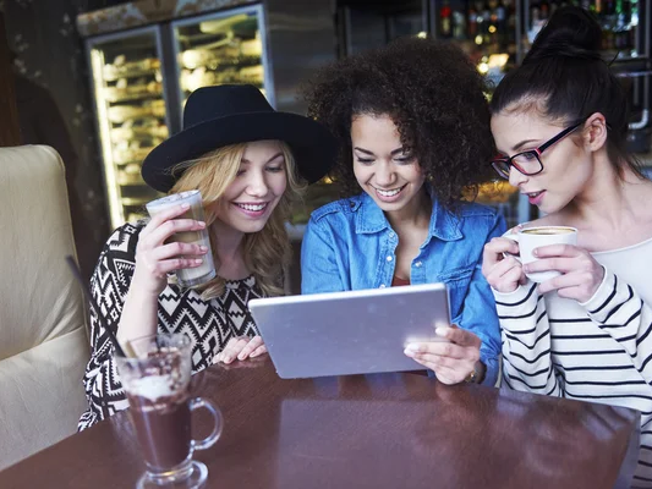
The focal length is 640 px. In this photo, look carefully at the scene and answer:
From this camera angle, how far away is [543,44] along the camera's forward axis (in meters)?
1.45

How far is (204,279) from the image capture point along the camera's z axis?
1334 millimetres

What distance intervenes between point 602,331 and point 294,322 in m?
0.69

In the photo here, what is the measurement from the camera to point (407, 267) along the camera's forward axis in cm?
180

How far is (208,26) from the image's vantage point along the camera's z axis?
4.60 meters

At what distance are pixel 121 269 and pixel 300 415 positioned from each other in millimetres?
721

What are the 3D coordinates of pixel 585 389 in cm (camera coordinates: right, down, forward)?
(57, 32, 138)

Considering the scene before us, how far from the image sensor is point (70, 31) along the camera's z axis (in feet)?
16.4

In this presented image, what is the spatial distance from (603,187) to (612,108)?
7.0 inches

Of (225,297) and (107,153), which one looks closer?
(225,297)

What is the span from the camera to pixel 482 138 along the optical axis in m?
1.81

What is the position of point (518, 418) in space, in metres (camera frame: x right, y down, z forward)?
(0.30, 0.28, 1.00)

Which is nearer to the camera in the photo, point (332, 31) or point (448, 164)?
point (448, 164)

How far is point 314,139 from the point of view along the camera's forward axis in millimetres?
1708

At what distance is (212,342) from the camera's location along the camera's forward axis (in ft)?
5.25

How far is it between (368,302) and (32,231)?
0.99 m

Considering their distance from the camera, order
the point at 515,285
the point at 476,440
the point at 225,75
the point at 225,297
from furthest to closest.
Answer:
the point at 225,75 > the point at 225,297 > the point at 515,285 > the point at 476,440

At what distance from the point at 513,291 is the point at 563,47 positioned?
58 centimetres

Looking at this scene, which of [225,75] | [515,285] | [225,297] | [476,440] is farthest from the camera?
[225,75]

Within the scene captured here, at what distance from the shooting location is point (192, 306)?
5.25ft

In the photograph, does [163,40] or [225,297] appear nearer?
[225,297]

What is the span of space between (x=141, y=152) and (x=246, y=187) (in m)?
3.79

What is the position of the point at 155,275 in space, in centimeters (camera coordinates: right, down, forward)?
(-35, 7, 133)
